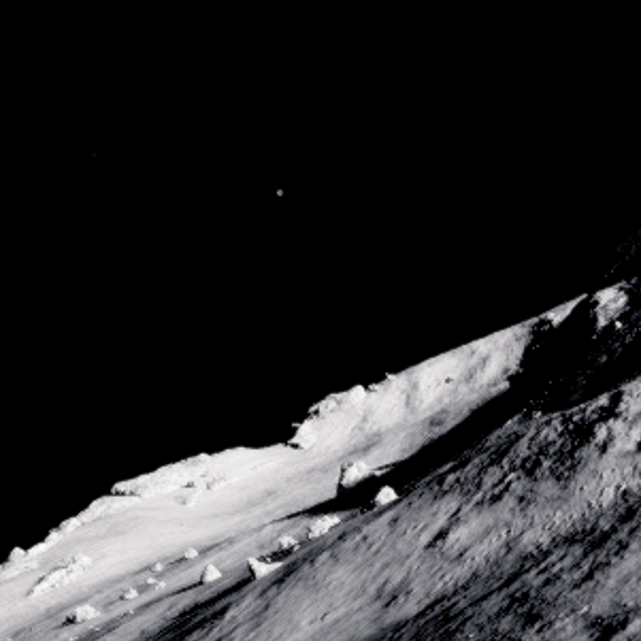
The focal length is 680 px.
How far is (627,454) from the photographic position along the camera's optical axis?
20709 millimetres

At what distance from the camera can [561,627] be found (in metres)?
9.82

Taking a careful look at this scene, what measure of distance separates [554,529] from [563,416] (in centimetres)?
1386

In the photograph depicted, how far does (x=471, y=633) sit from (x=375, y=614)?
745 cm

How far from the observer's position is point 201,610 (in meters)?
37.0

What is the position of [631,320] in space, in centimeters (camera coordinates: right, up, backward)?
(2233, -15, -4726)

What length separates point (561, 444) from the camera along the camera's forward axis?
83.6ft

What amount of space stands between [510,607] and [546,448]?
14722 mm

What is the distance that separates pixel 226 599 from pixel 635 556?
26522 millimetres

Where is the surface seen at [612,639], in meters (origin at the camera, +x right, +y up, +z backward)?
(3.74, -4.10, -8.32)

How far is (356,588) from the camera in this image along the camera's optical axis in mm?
22510

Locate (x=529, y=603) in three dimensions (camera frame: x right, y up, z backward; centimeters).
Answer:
(383, -520, -1200)

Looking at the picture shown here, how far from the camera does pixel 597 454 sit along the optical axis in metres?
22.3

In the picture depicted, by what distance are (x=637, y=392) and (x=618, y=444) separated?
5.79 metres

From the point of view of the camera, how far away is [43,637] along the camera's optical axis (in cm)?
6619

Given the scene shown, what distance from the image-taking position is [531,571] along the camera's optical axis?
14559mm

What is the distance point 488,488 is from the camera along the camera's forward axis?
25478 millimetres
